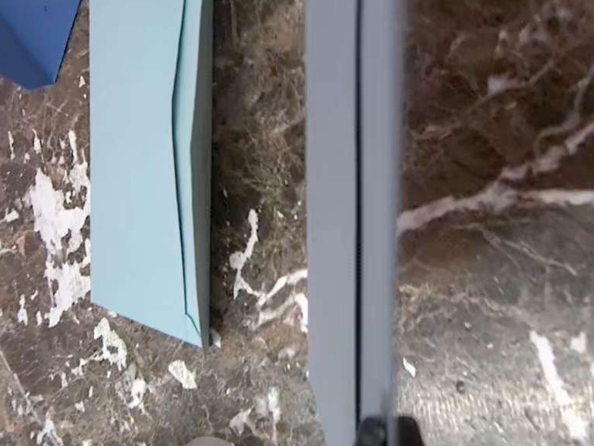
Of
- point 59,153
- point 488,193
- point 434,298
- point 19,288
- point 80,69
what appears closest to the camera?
point 488,193

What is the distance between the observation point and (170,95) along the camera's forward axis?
30.1 cm

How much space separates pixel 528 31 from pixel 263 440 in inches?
9.16

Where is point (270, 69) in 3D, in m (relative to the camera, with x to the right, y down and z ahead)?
(-0.012, -0.072, 0.257)

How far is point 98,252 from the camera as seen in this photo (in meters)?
0.369

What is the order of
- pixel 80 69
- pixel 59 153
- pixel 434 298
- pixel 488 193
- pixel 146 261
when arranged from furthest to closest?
pixel 59 153 > pixel 80 69 > pixel 146 261 > pixel 434 298 > pixel 488 193

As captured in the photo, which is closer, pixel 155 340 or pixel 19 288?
pixel 155 340

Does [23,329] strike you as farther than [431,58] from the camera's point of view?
Yes

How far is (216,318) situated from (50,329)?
7.12 inches

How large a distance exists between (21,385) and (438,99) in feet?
1.341

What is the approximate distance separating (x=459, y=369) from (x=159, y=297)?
19.0 centimetres

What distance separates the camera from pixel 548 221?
180 millimetres

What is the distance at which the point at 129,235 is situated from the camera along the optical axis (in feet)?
1.133

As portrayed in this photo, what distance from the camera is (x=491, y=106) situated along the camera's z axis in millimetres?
187

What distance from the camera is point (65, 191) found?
392 millimetres

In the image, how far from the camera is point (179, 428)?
1.127 ft

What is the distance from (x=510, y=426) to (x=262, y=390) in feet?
0.441

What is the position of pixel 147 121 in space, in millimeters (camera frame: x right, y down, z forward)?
(-85, -58, 320)

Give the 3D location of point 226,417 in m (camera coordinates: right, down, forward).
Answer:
(-0.035, 0.098, 0.314)

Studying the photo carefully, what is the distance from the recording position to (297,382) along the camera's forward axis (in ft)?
0.902

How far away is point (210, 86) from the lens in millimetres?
283

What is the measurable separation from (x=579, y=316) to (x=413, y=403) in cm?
8.3
